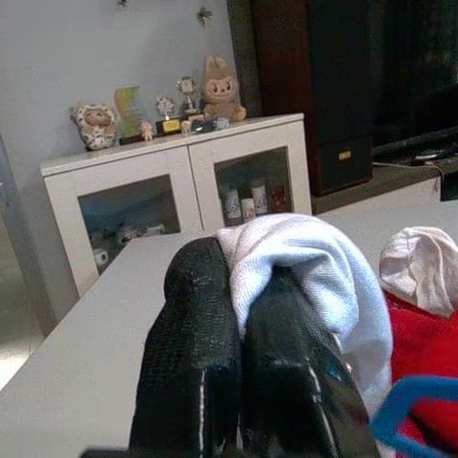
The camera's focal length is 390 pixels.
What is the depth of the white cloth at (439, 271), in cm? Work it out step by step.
Real span ≈ 6.8 cm
Edge pixels: (418, 306), (456, 245)
Span in pixels = √((456 - 418)² + (306 - 245)²) = 72 px
Distance from the camera = focal length · real span / span in pixels = 390 · 6.8 / 72 = 36.8 cm
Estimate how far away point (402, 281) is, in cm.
39.7
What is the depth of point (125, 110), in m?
1.26
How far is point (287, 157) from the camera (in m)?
1.17
